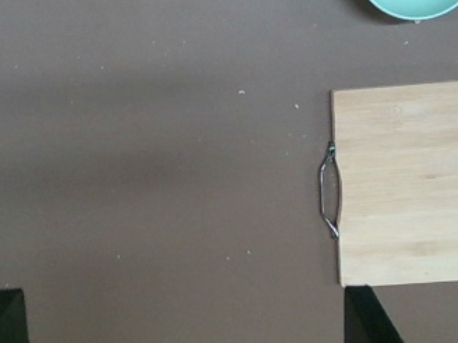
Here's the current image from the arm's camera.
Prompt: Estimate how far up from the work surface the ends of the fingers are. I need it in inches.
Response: 17.8 inches

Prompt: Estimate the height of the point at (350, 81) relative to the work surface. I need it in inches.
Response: 0.0 inches

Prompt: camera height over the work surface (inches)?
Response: 23.8 inches

